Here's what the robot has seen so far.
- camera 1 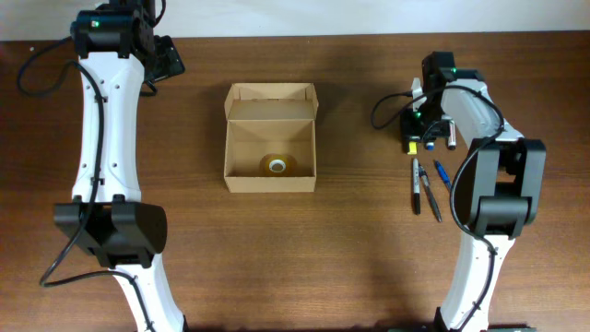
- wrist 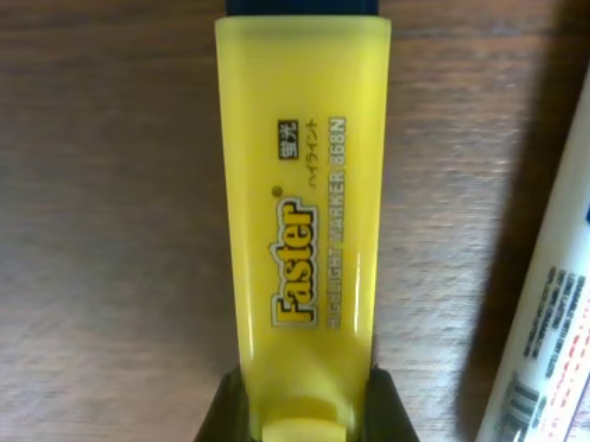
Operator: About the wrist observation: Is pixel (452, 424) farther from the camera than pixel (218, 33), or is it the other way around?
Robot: That would be pixel (452, 424).
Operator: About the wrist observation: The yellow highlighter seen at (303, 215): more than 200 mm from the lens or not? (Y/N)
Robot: N.
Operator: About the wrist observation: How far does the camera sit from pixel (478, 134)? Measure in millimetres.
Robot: About 81 mm.
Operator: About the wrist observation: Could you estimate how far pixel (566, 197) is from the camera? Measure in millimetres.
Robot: Approximately 74 mm.
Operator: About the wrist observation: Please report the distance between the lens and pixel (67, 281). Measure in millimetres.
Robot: That's 100 mm.
